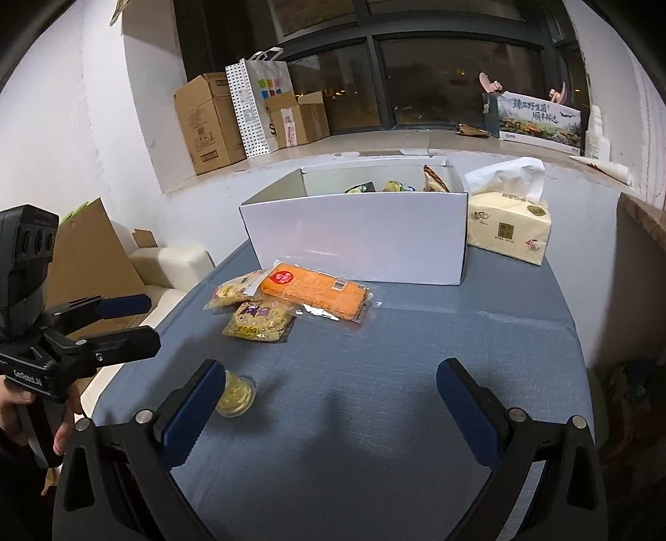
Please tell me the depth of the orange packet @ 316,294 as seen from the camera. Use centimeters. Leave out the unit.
29.1
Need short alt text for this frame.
Gripper jaws over a blue-grey table with packaged snacks and an open box in front of a dark window.
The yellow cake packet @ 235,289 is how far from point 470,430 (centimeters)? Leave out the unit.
29.9
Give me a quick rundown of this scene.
A table with a blue-grey cover holds an open white box, some wrapped snacks and a pack of tissues. Black gripper jaws with dark blue pads reach in at the bottom, and a hand holds another gripper device at the left. Behind the table, cardboard boxes and a bag sit on a ledge by a dark window.
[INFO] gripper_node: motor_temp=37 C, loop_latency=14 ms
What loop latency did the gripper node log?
14 ms
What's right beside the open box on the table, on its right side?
A pack of tissues
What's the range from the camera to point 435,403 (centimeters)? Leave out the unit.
18.6
